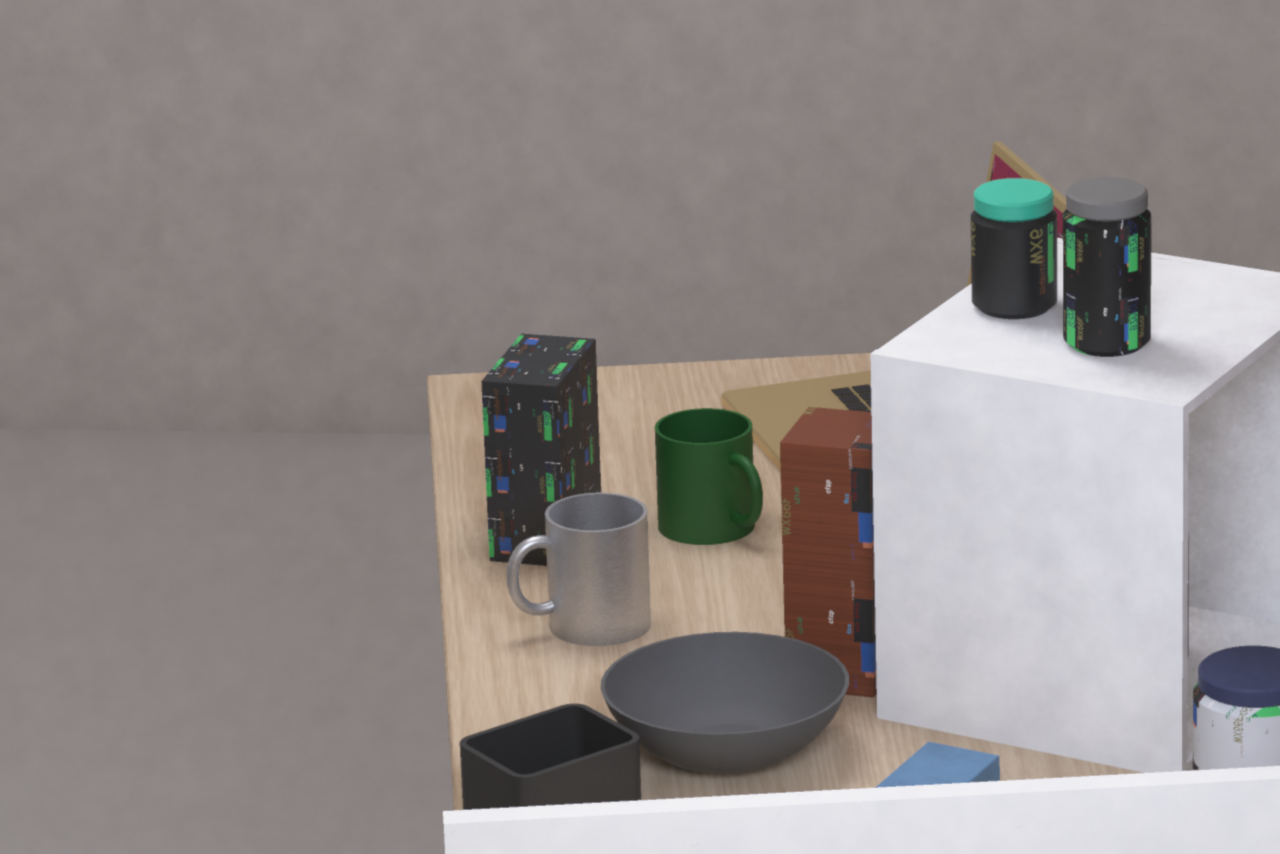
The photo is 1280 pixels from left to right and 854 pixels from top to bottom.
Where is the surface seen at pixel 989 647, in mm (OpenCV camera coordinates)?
(265, 167, 4288)

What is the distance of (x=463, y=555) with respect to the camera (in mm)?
4689

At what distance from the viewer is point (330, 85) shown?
6.982 metres

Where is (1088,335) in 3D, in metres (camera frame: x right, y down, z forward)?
(0.335, -0.068, 4.222)

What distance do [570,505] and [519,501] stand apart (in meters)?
0.115

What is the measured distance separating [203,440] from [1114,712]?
3041 millimetres

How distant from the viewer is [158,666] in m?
6.497

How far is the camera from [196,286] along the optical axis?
7103 millimetres

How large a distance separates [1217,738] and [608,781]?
17.72 inches

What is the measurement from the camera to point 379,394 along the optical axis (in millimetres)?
7128

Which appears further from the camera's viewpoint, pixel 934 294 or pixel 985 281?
pixel 934 294

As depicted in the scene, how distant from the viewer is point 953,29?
6858 millimetres

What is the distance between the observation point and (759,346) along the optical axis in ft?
23.104

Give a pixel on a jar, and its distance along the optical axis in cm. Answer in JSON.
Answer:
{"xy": [1014, 249], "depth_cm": 428.3}

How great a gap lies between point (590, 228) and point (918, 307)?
16.48 inches

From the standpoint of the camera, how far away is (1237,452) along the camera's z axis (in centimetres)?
444.9

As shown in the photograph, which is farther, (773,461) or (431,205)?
(431,205)
